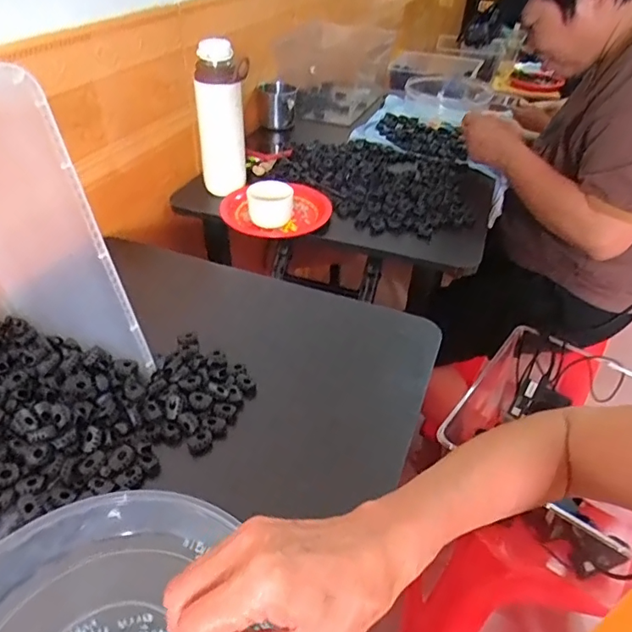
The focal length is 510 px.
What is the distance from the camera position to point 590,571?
643 mm

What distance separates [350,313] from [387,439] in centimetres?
17.4

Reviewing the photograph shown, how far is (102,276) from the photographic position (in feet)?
1.437

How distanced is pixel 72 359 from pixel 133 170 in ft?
1.416

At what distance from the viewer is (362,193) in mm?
825

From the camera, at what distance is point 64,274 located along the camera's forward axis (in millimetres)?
449

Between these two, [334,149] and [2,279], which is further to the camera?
[334,149]

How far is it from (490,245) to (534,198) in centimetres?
15.5

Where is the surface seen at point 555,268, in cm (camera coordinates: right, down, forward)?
(45.5, -8.9, 96.2)

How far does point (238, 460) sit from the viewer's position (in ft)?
1.648

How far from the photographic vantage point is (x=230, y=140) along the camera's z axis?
79.4cm

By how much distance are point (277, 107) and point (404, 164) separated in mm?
304

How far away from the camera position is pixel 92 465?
425 mm

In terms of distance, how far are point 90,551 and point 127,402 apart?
0.132 metres

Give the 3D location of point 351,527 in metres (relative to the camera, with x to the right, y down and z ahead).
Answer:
(0.019, 0.113, 0.271)

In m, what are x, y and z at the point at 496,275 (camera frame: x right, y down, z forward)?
(0.358, -0.080, 1.008)

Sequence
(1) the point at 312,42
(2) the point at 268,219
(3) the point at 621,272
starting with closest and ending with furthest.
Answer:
(2) the point at 268,219
(3) the point at 621,272
(1) the point at 312,42

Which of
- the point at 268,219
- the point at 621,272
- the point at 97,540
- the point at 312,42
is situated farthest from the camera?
the point at 312,42

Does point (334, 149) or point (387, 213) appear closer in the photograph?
point (387, 213)

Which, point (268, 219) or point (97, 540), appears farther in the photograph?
point (268, 219)

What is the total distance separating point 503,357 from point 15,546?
745 mm

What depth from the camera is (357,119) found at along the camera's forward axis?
123.3 centimetres

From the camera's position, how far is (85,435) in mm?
439
